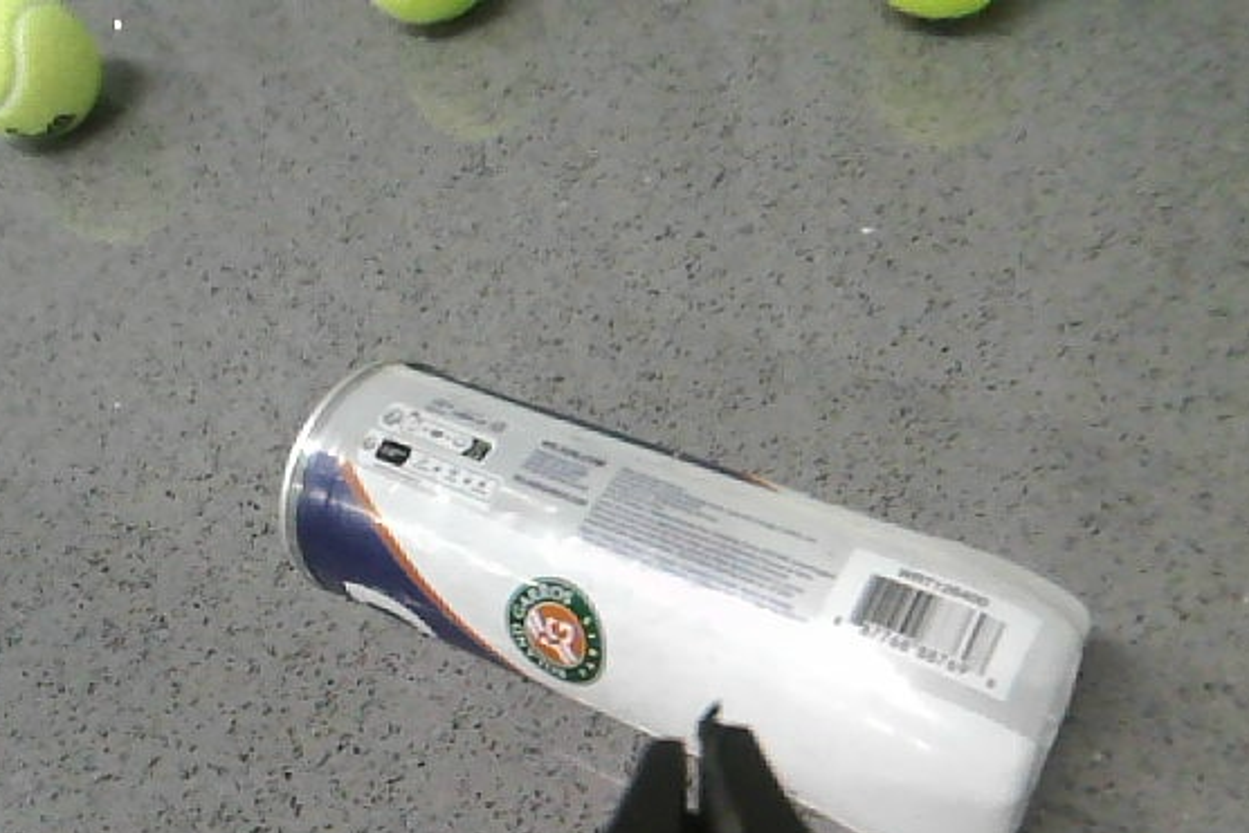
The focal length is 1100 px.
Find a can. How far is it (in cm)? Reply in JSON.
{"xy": [659, 584], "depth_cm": 26.2}
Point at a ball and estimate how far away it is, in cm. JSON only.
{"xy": [37, 68], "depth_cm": 49.9}
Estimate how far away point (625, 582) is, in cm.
26.5
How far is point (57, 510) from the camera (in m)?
0.407
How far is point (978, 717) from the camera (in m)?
0.235
